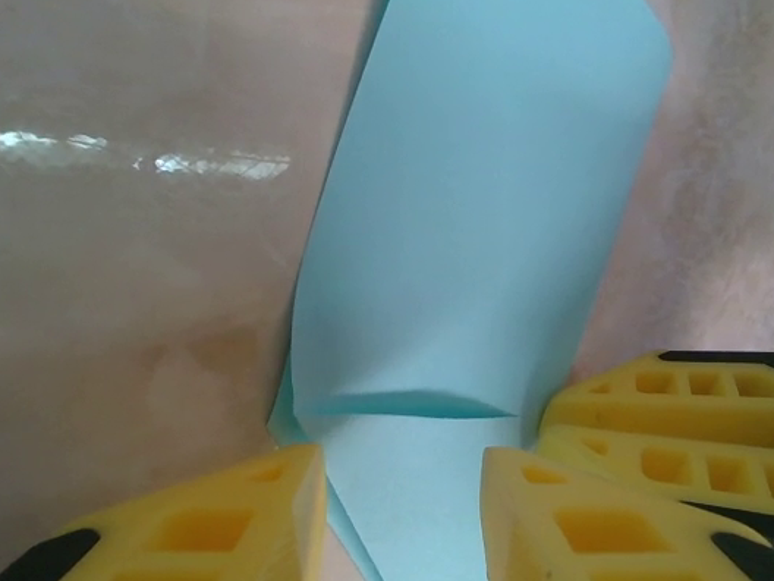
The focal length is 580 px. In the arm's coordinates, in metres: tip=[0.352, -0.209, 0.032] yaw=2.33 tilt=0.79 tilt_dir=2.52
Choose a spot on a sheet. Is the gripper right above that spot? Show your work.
Sheet: at (483, 198)
Going straight down, the gripper lands at: (339, 428)
Offset right in the picture ≈ 0.037 m
Offset up in the picture ≈ 0.037 m
Picture right, in the arm's axes = (cos(yaw), sin(yaw)) = (cos(2.33), sin(2.33)) = (-0.688, 0.725)
Picture up, in the arm's axes = (-sin(yaw), cos(yaw)) = (-0.725, -0.688)
Move = offset right · picture right + offset up · picture up = 0.037 · (-0.688, 0.725) + 0.037 · (-0.725, -0.688) = (-0.052, 0.001) m
Target = tip + move = (0.352, -0.209) + (-0.052, 0.001) = (0.300, -0.208) m
Distance to move = √((-0.052)² + 0.001²) = 0.052 m
Lined up (within 0.02 m)? 0.052 ≥ 0.02, so no
